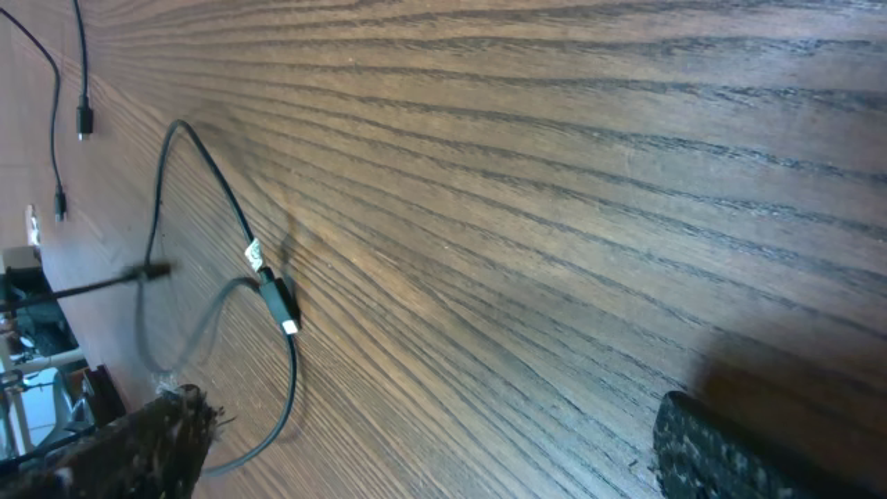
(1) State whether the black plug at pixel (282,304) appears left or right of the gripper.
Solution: left
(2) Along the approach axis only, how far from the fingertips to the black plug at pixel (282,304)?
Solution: 0.108 m
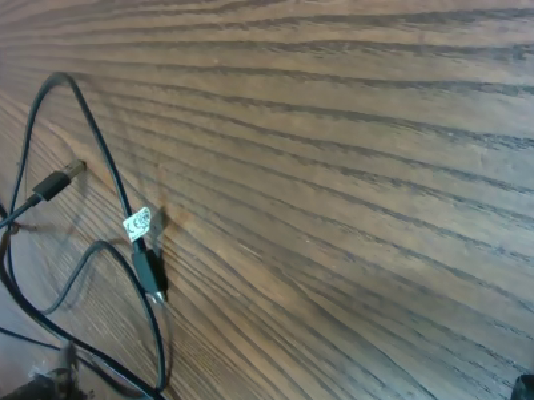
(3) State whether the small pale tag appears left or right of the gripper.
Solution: left
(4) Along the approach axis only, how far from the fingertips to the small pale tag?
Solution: 0.116 m
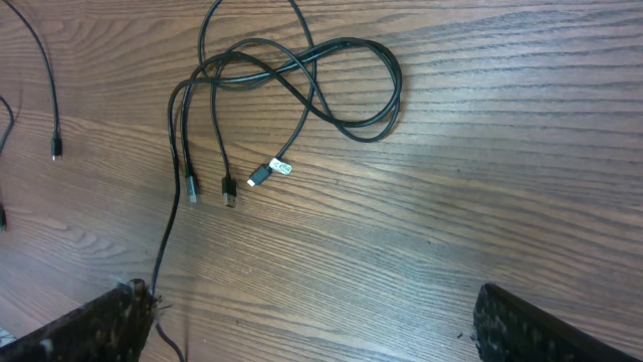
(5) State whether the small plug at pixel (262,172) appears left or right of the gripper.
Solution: left
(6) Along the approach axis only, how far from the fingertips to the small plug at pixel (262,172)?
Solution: 0.218 m
